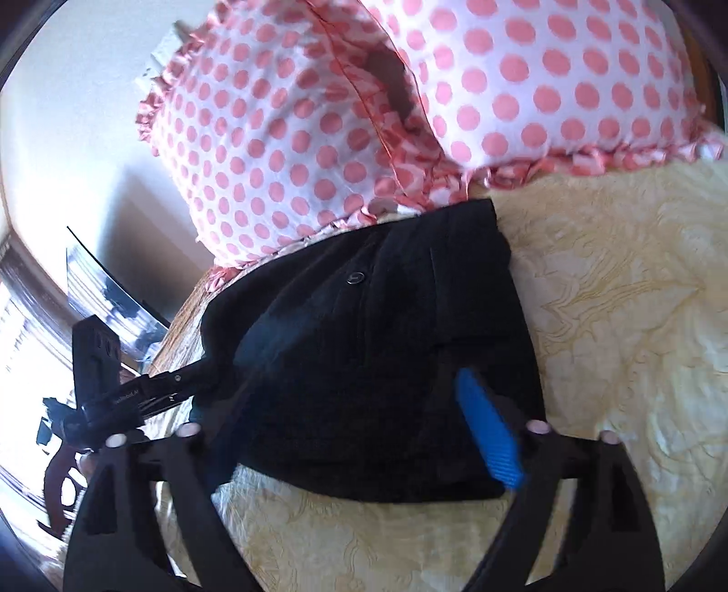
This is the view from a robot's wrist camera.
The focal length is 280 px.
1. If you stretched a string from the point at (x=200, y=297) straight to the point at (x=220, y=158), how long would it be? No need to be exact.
approx. 33 cm
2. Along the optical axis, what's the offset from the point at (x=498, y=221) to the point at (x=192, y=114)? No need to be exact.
approx. 9 cm
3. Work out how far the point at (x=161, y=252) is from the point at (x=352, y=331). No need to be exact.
approx. 88 cm
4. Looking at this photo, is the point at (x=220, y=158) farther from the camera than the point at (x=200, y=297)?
no
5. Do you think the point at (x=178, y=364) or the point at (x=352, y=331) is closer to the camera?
the point at (x=352, y=331)
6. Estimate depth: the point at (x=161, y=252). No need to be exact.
approx. 74 cm
